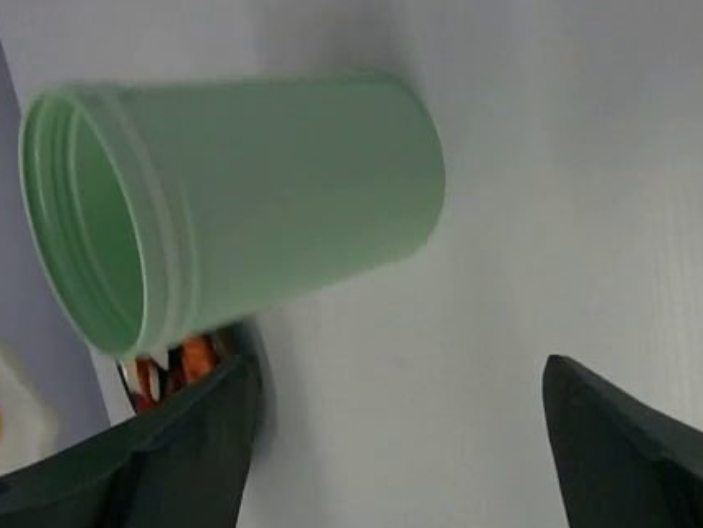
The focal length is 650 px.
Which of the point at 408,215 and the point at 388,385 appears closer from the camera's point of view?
the point at 408,215

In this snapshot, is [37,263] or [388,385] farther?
[37,263]

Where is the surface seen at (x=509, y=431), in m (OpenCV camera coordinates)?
(0.081, 0.086, 0.324)

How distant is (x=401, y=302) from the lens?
0.358 metres

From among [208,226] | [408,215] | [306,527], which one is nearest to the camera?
[208,226]

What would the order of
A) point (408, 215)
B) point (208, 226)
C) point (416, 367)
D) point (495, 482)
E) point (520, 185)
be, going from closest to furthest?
point (208, 226) < point (520, 185) < point (408, 215) < point (495, 482) < point (416, 367)

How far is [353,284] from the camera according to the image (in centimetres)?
38.2

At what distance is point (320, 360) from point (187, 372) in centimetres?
13.6

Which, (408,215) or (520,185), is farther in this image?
(408,215)

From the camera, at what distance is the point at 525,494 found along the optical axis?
1.069 feet

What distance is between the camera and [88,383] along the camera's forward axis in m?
0.799

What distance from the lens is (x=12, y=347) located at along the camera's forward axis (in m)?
0.745

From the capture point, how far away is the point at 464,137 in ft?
0.979

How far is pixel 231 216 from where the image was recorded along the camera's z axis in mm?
238

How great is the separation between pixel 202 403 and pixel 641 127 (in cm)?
19.9

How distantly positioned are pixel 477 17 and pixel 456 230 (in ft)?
0.320

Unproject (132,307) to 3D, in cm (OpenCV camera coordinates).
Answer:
(-9.0, 1.8, 27.7)

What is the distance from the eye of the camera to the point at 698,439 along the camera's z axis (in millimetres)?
88

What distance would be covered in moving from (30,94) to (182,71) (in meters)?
0.290

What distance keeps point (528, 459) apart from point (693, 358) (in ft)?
0.353

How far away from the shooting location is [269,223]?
249 mm

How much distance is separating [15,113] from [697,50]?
2.355ft

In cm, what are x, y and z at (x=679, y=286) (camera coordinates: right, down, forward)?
(12.8, 0.9, 24.1)
